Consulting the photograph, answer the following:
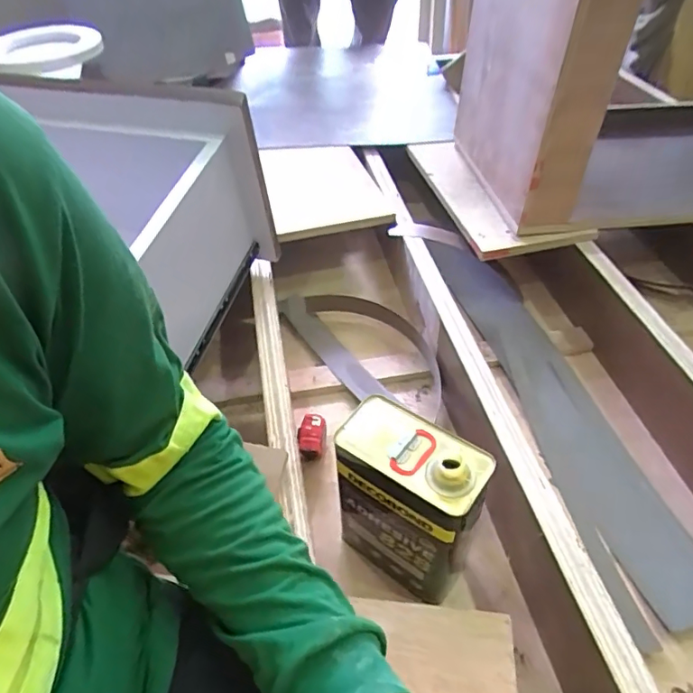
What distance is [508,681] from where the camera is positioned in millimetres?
490

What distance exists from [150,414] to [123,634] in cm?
15.9

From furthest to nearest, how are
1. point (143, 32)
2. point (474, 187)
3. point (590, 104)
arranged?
point (143, 32), point (474, 187), point (590, 104)

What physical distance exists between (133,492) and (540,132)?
33.13 inches

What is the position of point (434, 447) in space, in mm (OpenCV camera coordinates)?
(96, 110, 587)

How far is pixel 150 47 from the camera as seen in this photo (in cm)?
159.2

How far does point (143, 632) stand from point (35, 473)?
205mm

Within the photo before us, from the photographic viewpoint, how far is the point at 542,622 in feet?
2.167

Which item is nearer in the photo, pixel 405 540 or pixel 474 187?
pixel 405 540

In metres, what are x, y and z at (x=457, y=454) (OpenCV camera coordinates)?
(0.118, 0.115, 0.574)

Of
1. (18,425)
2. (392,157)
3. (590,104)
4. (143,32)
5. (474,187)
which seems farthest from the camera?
(143,32)

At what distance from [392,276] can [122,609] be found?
0.898 meters

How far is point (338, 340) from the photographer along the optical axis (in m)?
1.064

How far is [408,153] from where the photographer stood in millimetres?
1254

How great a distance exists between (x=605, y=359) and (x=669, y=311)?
0.567 ft

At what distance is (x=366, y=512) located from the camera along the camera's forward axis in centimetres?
65.1

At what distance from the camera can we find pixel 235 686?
397 mm

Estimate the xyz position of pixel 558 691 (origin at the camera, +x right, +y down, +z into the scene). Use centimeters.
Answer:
(24.9, 40.7, 63.3)

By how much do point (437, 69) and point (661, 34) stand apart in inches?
23.49

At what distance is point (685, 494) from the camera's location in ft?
2.502

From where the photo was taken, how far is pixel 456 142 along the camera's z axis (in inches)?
46.86

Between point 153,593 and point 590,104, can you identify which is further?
point 590,104

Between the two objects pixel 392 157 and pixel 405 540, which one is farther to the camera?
pixel 392 157
